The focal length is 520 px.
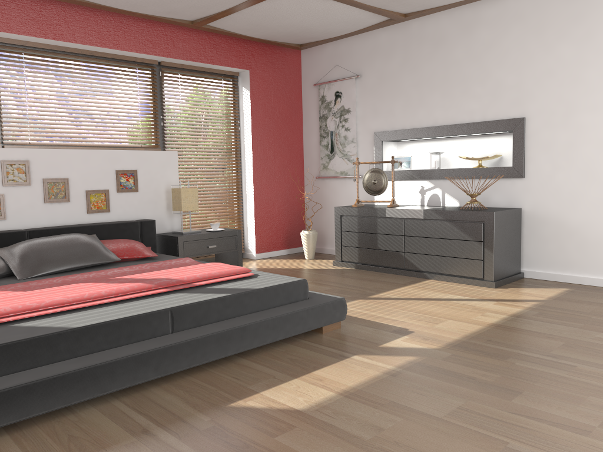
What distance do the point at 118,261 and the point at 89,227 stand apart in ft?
1.91

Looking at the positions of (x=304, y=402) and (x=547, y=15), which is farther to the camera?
(x=547, y=15)

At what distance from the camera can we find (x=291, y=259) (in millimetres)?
5874

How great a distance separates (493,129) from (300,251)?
273 cm

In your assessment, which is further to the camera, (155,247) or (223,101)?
(223,101)

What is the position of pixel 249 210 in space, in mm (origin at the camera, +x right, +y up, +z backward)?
(-593, 171, -5945)

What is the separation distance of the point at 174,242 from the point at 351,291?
1.66 meters

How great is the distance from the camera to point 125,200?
4717 millimetres

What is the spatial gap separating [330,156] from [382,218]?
1.43 meters

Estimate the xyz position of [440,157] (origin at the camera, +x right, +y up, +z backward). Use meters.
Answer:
(1.40, 0.69, -5.26)

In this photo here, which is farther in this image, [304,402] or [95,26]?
[95,26]

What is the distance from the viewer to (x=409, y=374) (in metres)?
2.40

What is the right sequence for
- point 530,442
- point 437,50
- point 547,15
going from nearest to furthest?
1. point 530,442
2. point 547,15
3. point 437,50

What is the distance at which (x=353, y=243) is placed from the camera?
17.0 ft

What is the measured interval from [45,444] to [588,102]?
4.21m

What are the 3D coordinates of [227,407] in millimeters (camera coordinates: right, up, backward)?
(-300, -731, -2102)

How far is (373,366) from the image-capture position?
2.51m

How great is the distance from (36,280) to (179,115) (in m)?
2.72

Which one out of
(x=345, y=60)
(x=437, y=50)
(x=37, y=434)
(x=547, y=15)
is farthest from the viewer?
(x=345, y=60)

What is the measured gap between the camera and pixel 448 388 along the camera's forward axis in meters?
2.24

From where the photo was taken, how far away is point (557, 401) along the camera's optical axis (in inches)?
82.0

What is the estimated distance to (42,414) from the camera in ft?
6.84

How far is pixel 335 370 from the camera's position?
247cm
